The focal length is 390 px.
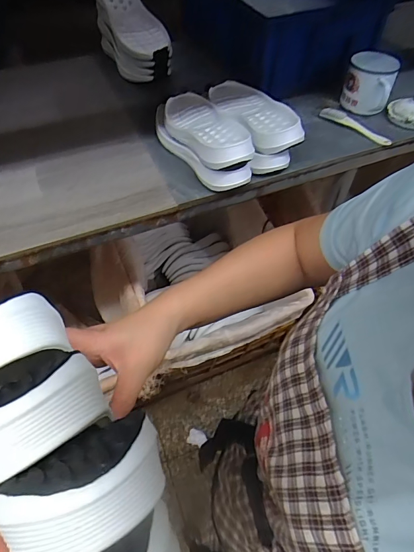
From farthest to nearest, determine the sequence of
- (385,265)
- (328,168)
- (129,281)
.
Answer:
(129,281) → (328,168) → (385,265)

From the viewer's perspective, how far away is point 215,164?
64.8 cm

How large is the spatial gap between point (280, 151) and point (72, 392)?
23.31 inches

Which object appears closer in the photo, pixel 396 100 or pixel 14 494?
pixel 14 494

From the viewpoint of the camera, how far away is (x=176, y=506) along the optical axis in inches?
49.20

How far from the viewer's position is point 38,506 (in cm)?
16.6

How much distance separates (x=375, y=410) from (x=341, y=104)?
790 millimetres

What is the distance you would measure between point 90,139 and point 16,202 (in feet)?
1.070

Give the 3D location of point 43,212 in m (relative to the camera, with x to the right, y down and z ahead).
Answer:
(-0.282, -0.109, 0.669)

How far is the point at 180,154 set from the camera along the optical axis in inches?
29.52

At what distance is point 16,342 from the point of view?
0.686 feet

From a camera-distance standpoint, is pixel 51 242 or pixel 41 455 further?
pixel 51 242

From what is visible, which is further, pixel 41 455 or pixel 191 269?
pixel 191 269

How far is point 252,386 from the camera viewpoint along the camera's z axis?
4.969ft

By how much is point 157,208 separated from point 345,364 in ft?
1.564

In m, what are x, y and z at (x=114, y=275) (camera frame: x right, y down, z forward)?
(-0.260, -0.001, 1.088)

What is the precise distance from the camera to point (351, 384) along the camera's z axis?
27.2 centimetres

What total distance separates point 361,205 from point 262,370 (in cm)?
126.0

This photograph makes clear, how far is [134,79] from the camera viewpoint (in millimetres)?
924

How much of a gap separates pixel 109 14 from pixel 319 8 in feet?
1.574

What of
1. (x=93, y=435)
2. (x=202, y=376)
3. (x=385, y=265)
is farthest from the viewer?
(x=202, y=376)

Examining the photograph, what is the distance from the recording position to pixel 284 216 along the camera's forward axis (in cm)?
137.8

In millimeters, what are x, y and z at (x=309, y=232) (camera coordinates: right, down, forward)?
(112, -47, 425)
